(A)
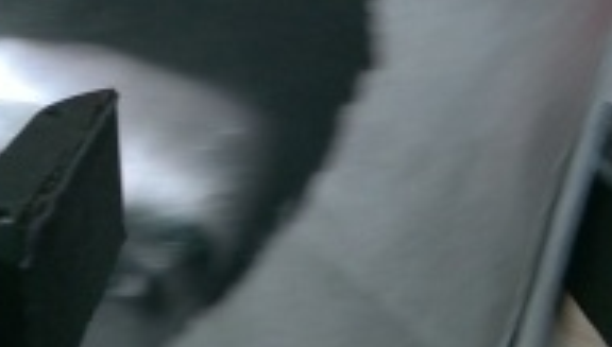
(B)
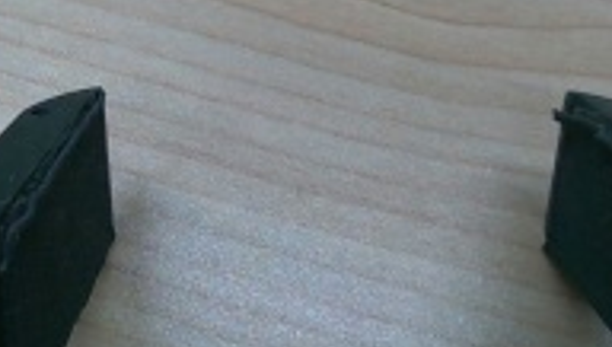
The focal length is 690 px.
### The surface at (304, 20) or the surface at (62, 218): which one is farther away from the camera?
The surface at (304, 20)

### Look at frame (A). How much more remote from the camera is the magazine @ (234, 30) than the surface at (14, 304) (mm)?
60mm

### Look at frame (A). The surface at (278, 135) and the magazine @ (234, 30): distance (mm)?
26mm

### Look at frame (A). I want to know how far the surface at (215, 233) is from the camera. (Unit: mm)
103mm

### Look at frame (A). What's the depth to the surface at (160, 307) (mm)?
98mm

